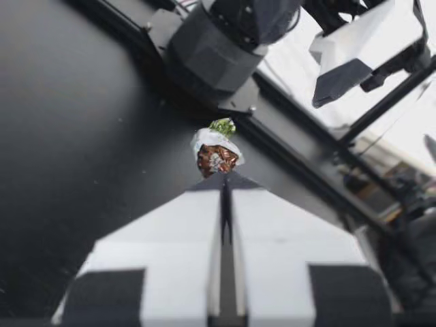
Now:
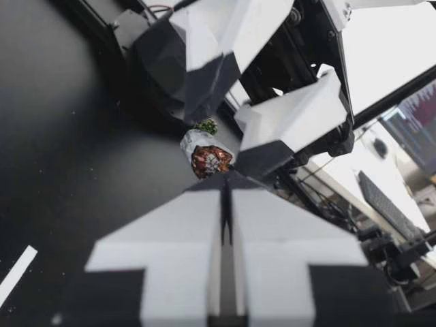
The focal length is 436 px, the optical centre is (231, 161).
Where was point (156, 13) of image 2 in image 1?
[187, 7]
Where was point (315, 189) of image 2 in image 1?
[377, 160]
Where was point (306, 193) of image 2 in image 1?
[367, 166]
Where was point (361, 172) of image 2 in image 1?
[427, 135]
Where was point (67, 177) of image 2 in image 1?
[121, 183]
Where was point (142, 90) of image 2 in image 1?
[184, 87]
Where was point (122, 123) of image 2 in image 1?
[168, 123]
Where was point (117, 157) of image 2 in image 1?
[168, 156]
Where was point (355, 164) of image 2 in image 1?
[419, 128]
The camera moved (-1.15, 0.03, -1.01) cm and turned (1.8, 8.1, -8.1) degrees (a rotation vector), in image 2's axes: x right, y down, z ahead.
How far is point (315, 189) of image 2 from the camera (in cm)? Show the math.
Same point in image 1: (377, 160)
Lens distortion: small
Corrected for the turn = (377, 160) rotated by (-1.8, -8.1, 8.1) degrees = (309, 189)
Shift in x = 309 − 315 = -6 px, too small to triangulate
Depth by eye ≈ 95.0 cm
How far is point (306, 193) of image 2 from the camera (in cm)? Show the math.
Same point in image 1: (367, 166)
Lens distortion: small
Corrected for the turn = (367, 166) rotated by (-1.8, -8.1, 8.1) degrees = (299, 194)
Shift in x = 299 − 306 = -7 px, too small to triangulate
Depth by eye ≈ 89.9 cm
